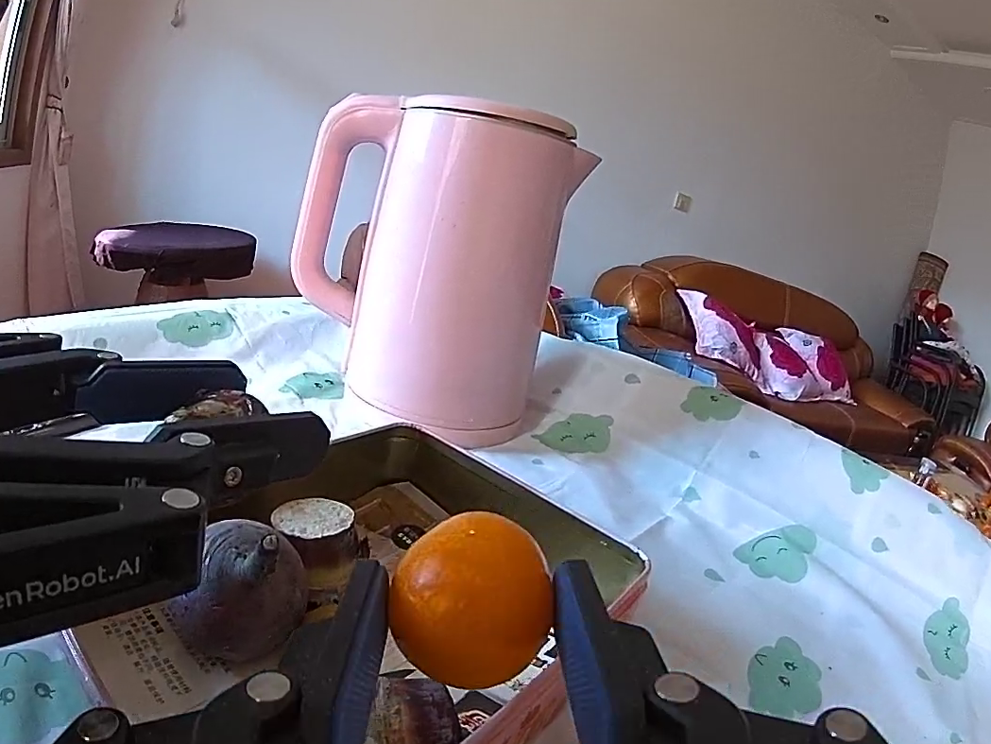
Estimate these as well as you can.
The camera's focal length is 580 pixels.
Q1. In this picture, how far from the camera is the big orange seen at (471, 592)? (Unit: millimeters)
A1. 109 mm

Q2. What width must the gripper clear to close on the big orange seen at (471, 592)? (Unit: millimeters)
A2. 33 mm

